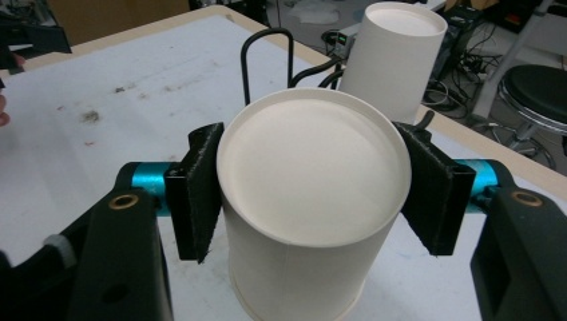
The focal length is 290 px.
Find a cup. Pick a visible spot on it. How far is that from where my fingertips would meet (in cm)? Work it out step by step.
Where the fingertips would meet: at (306, 177), depth ~ 11.2 cm
Cup: at (310, 201), depth ~ 8.2 cm
Ahead = object depth - fingertip depth = 8.2 - 11.2 = -3.0 cm
Right of the fingertips ~ -0.1 cm
Down from the fingertips ~ 0.5 cm
Straight-line distance = sqrt(ahead**2 + right**2 + down**2) = sqrt((-3.0)**2 + (-0.1)**2 + 0.5**2) = 3.0 cm
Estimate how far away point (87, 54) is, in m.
0.523
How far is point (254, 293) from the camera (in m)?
0.103
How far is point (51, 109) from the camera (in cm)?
40.2
